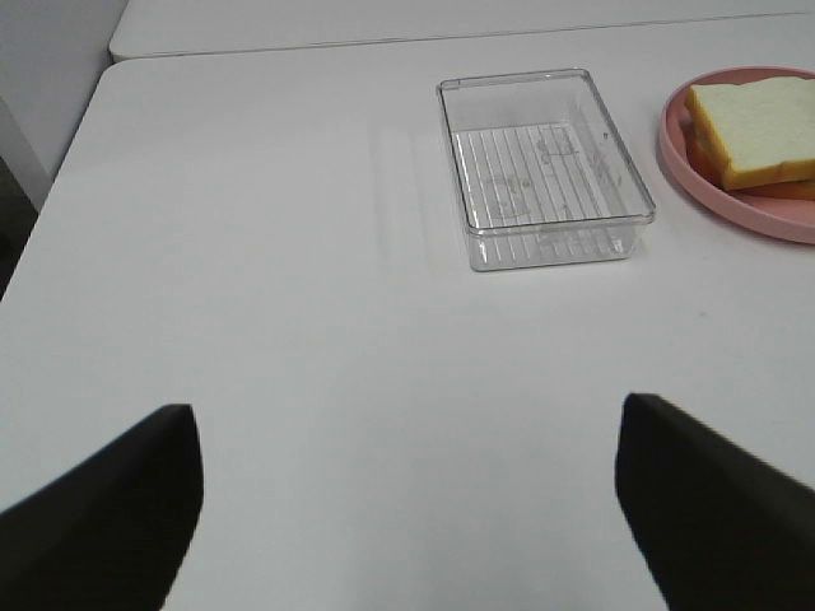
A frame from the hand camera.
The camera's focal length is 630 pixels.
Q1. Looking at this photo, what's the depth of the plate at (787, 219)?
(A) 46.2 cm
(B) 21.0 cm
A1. A

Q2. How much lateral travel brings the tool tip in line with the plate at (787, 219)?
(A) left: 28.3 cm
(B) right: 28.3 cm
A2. B

